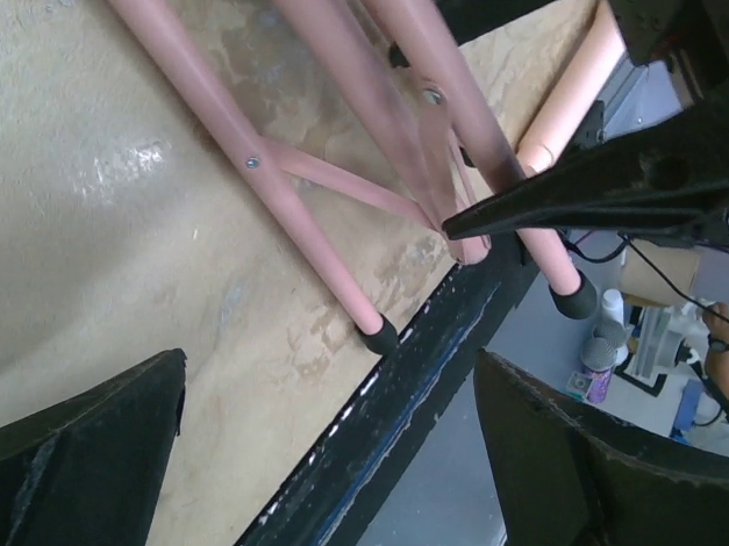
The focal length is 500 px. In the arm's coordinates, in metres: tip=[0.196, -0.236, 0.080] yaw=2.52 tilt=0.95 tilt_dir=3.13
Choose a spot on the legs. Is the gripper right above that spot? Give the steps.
Legs: at (250, 158)
Where the gripper would land: (189, 295)
Offset right in the image ≈ 0.021 m
Offset up in the image ≈ 0.052 m
Image right, in the arm's axes = (cos(yaw), sin(yaw)) = (cos(2.52), sin(2.52)) = (-0.813, 0.582)
Image up, in the arm's axes = (-sin(yaw), cos(yaw)) = (-0.582, -0.813)
Move = offset right × image right + offset up × image up = 0.021 × (-0.813, 0.582) + 0.052 × (-0.582, -0.813) = (-0.047, -0.030) m
Goal = tip + move = (0.196, -0.236) + (-0.047, -0.030) = (0.149, -0.266) m
Length of the move = √((-0.047)² + (-0.030)²) = 0.056 m
Lined up (within 0.02 m)? 0.056 ≥ 0.02, so no
